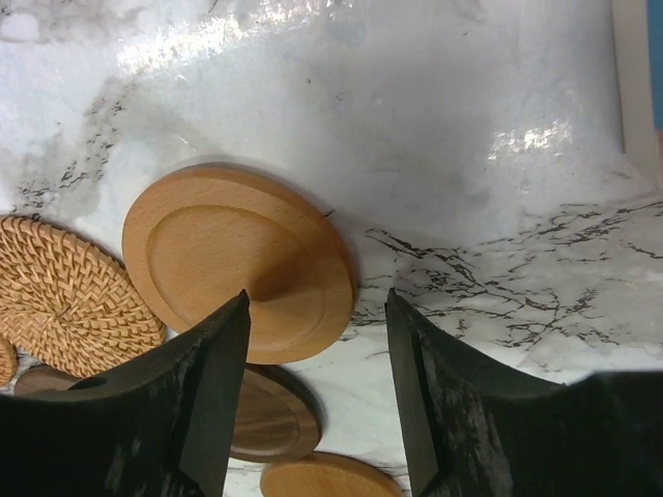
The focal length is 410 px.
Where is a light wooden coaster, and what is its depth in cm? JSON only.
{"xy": [212, 232], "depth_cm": 14.2}
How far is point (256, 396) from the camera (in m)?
0.194
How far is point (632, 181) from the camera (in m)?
0.112
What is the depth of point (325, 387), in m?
0.190
